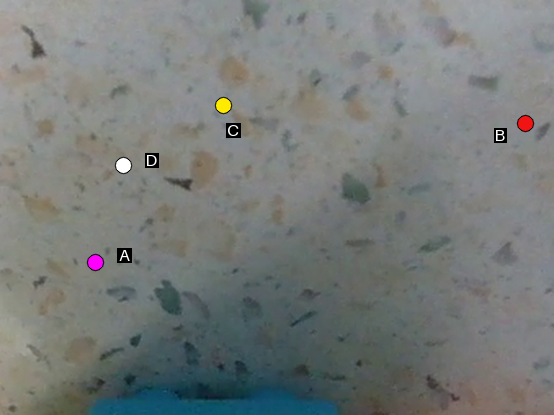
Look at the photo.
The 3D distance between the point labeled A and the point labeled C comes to 2.5 cm.
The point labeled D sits 7.1 cm from the camera.
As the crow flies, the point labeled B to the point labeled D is 4.5 cm.
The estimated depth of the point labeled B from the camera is 7.4 cm.
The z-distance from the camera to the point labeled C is 6.9 cm.
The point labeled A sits 7.7 cm from the camera.
